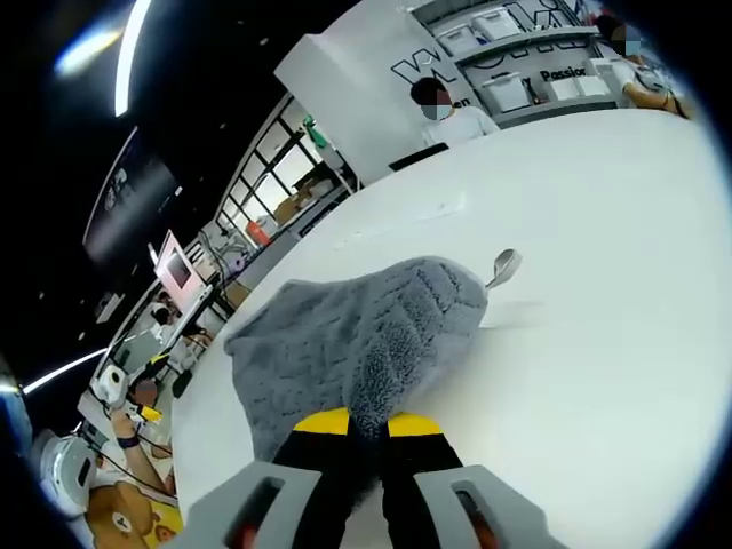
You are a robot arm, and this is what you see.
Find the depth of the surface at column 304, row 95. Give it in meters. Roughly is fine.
2.00 meters

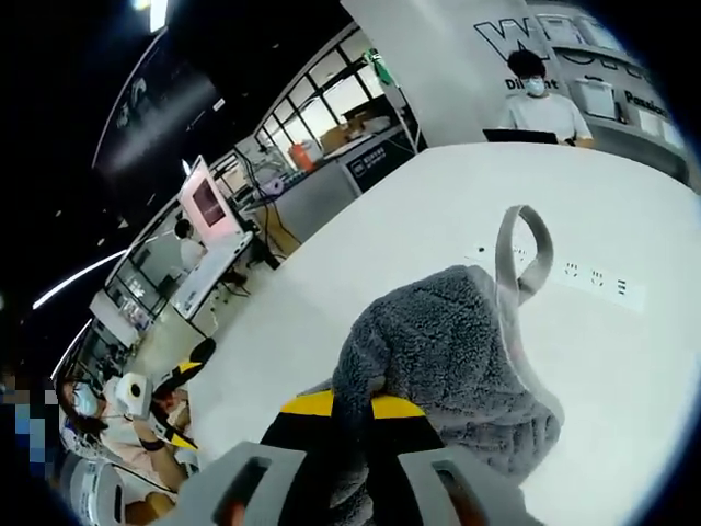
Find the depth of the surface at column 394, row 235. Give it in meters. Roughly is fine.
0.45 meters

